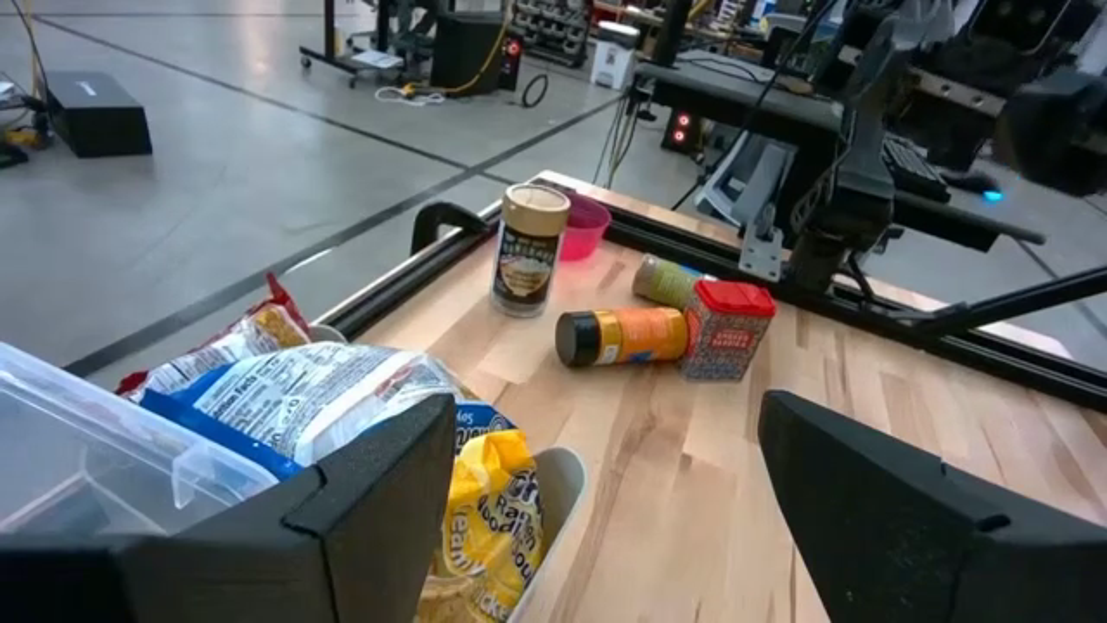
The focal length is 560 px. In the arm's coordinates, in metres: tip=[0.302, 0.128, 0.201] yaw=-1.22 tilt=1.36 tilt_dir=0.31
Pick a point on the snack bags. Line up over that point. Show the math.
Snack bags: at (320, 407)
Where the gripper would land: below the picture
Error right in the picture ≈ -0.095 m
Error up in the picture ≈ 0.101 m
Picture right, in the arm's axes = (cos(yaw), sin(yaw)) = (cos(-1.22), sin(-1.22)) = (0.344, -0.939)
Picture up, in the arm's axes = (-sin(yaw), cos(yaw)) = (0.939, 0.344)
Move = error right × picture right + error up × picture up = -0.095 × (0.344, -0.939) + 0.101 × (0.939, 0.344) = (0.062, 0.124) m
Target = tip + move = (0.302, 0.128) + (0.062, 0.124) = (0.364, 0.252) m
Distance to move = √(0.062² + 0.124²) = 0.139 m
Lined up before the move (within 0.02 m)? 0.139 ≥ 0.02, so no
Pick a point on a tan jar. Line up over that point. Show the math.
Tan jar: at (531, 246)
Where the gripper would land: below the picture
Error right in the picture ≈ -0.009 m
Error up in the picture ≈ 0.364 m
Picture right, in the arm's axes = (cos(yaw), sin(yaw)) = (cos(-1.22), sin(-1.22)) = (0.344, -0.939)
Picture up, in the arm's axes = (-sin(yaw), cos(yaw)) = (0.939, 0.344)
Move = error right × picture right + error up × picture up = -0.009 × (0.344, -0.939) + 0.364 × (0.939, 0.344) = (0.339, 0.134) m
Target = tip + move = (0.302, 0.128) + (0.339, 0.134) = (0.641, 0.262) m
Distance to move = √(0.339² + 0.134²) = 0.365 m
Lined up before the move (within 0.02 m)? 0.365 ≥ 0.02, so no
